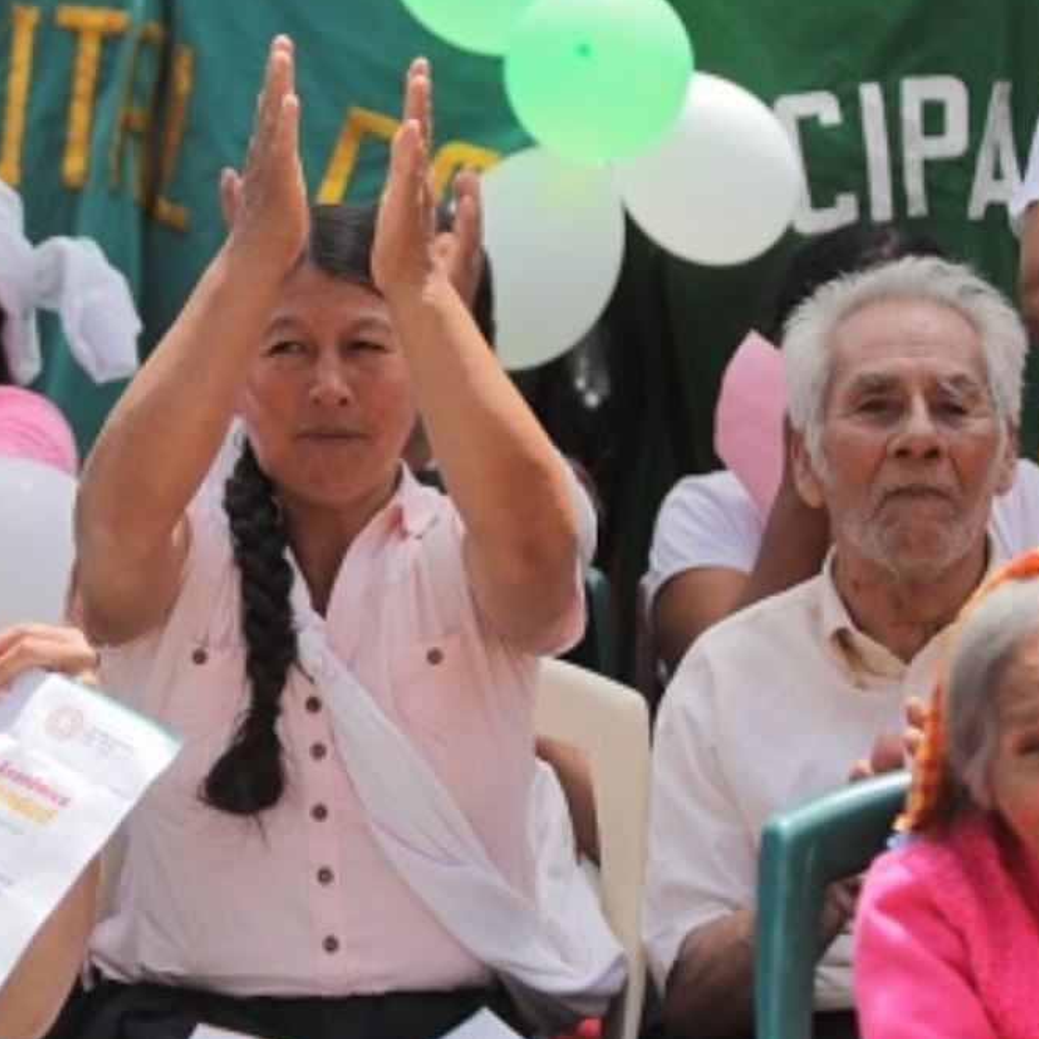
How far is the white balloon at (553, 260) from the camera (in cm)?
1023.4
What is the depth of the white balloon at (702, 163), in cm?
1027.6
